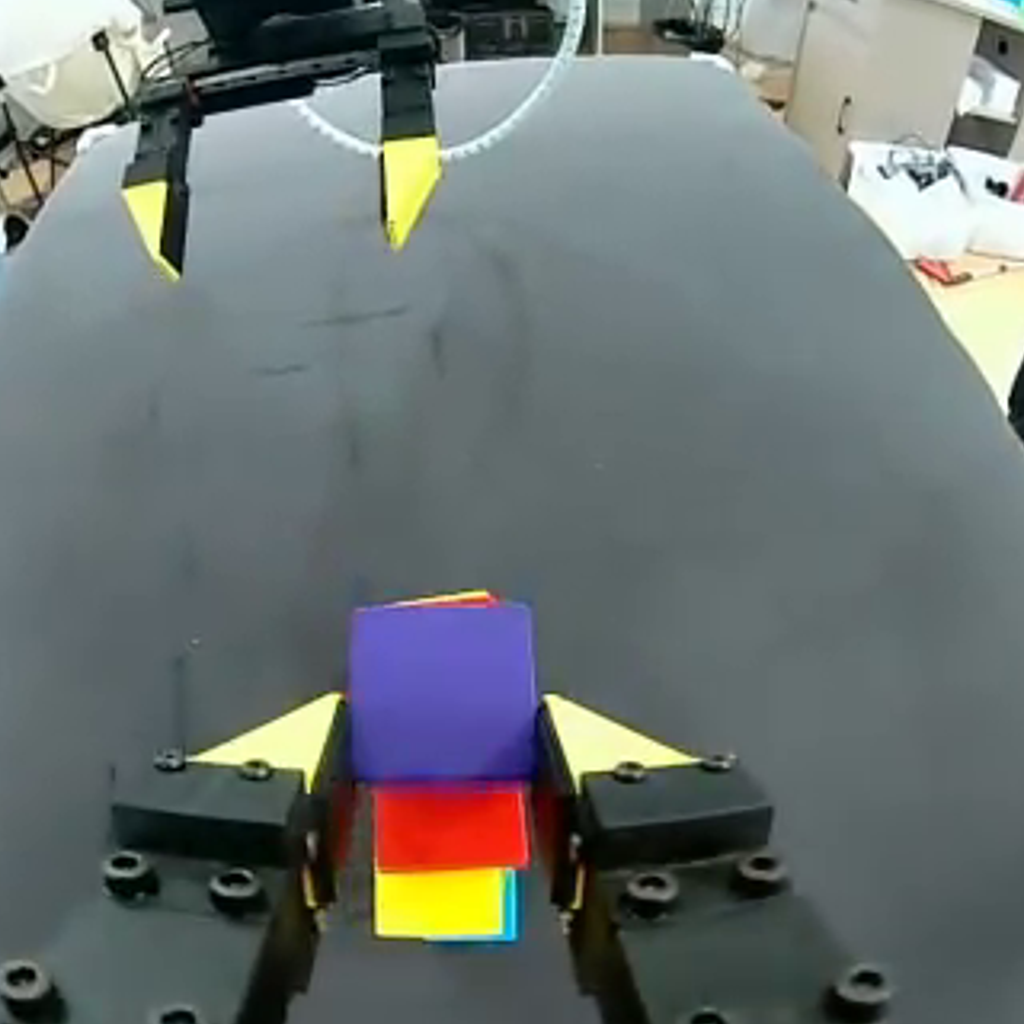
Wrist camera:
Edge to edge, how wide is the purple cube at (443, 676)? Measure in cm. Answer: 3.1 cm
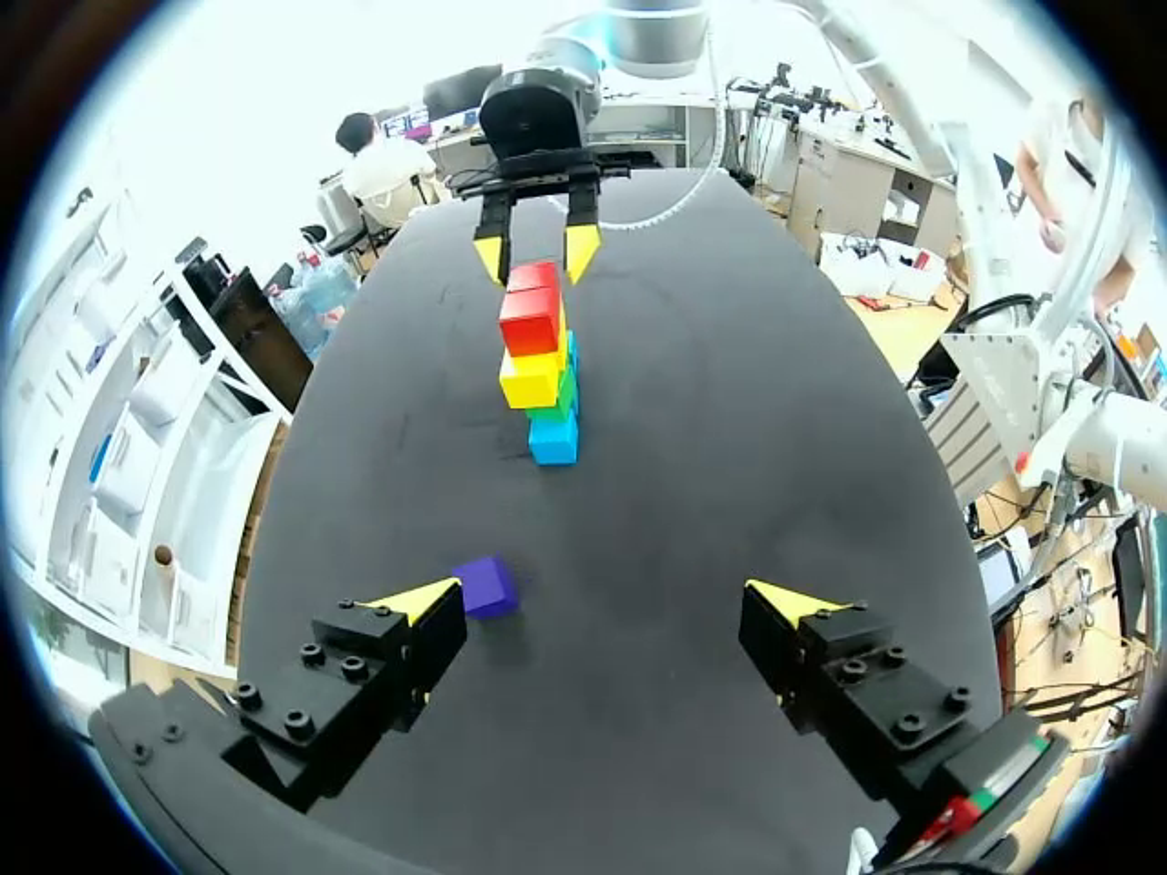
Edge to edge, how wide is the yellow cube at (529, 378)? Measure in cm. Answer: 3.6 cm
